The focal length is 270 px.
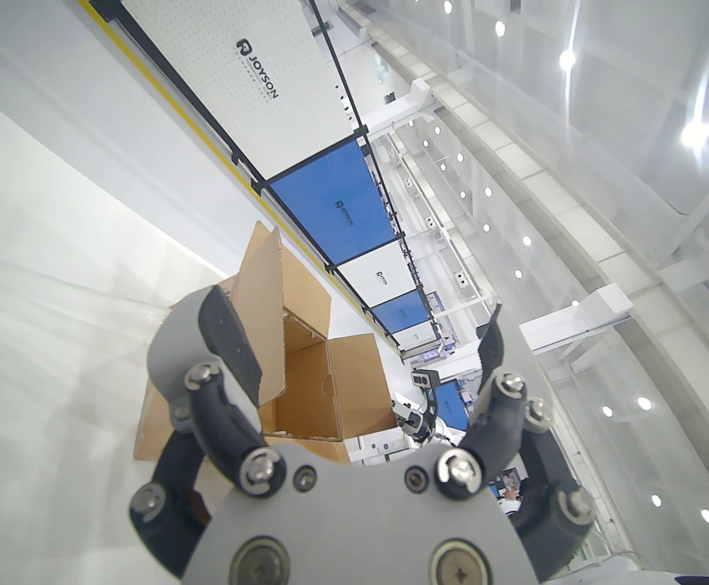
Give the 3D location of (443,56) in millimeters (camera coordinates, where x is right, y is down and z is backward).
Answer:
(2062, -6032, -6420)

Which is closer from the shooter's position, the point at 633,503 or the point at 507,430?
the point at 507,430

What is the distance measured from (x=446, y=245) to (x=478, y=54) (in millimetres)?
4557

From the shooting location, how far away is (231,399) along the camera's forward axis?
3.07 inches

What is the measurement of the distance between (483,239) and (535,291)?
2.020m

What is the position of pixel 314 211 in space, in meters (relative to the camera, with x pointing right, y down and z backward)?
(-0.519, -0.882, -2.869)

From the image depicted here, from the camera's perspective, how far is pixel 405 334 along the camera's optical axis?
19.331 ft

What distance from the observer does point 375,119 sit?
22.171 feet

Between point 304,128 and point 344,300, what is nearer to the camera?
point 304,128

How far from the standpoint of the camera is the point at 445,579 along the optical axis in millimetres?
46

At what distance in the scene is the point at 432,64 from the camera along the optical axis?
6.796 m

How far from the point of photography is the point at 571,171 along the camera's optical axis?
5109 millimetres

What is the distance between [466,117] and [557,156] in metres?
2.364

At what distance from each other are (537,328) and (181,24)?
22.948 feet

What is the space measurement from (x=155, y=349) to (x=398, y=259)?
151.08 inches

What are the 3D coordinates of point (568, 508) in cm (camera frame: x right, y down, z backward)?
(5.2, 5.5, -6.1)

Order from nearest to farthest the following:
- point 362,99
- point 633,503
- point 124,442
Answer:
1. point 124,442
2. point 633,503
3. point 362,99

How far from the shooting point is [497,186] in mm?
6480

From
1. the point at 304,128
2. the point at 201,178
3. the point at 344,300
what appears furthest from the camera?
the point at 344,300

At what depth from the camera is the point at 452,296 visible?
24.182 ft

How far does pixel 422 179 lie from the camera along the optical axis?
26.018 ft

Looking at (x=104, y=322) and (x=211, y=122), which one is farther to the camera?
(x=211, y=122)

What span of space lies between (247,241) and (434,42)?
797.5 centimetres
